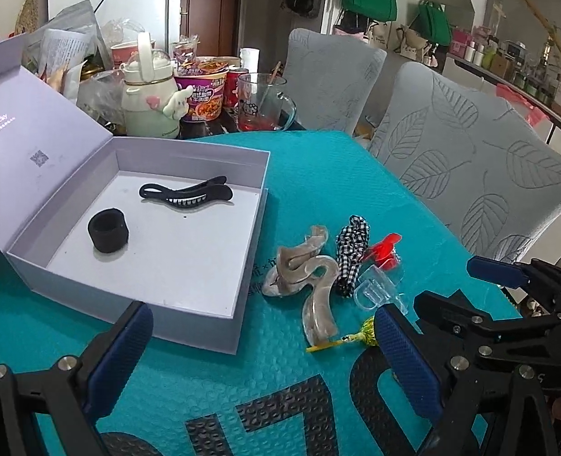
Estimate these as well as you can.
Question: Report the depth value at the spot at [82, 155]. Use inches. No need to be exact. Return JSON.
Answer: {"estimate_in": 10}

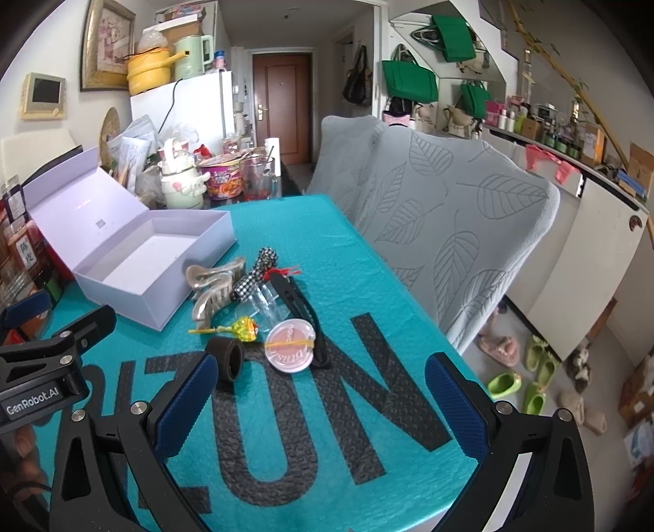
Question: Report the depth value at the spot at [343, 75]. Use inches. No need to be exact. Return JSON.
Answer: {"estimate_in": 90}

